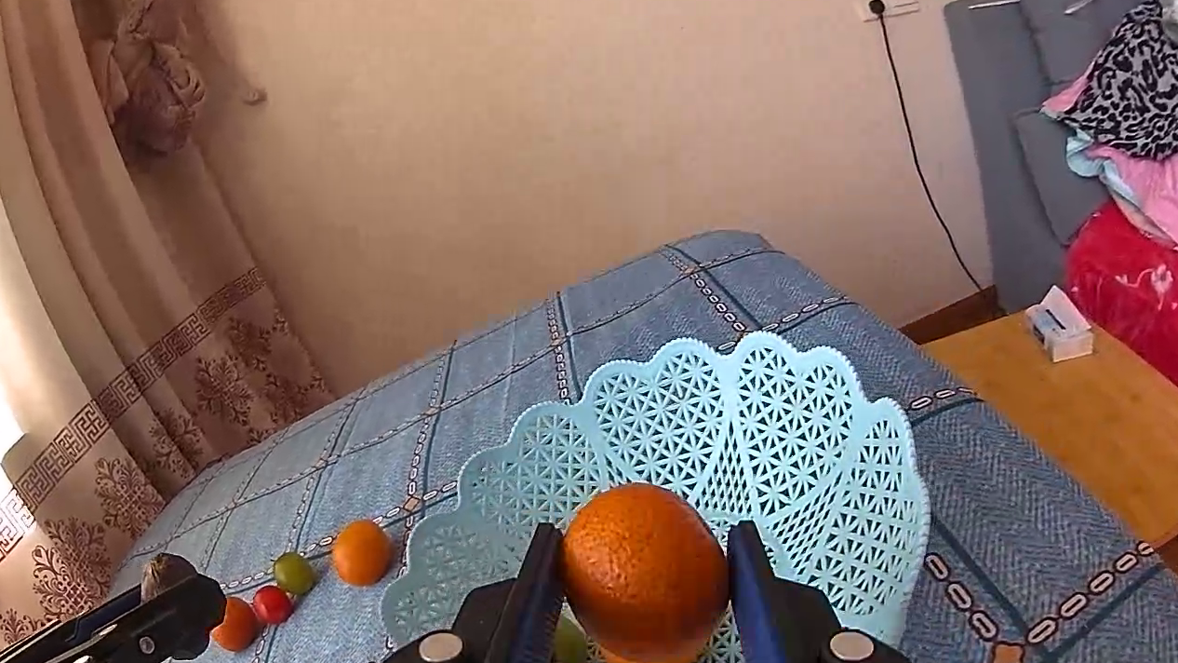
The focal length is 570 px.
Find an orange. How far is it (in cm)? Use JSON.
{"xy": [643, 570], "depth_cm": 10.8}
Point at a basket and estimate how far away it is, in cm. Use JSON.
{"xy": [838, 486], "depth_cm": 20.2}
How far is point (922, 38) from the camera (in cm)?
106.9
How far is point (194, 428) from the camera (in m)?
0.714
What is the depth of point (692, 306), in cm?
42.4
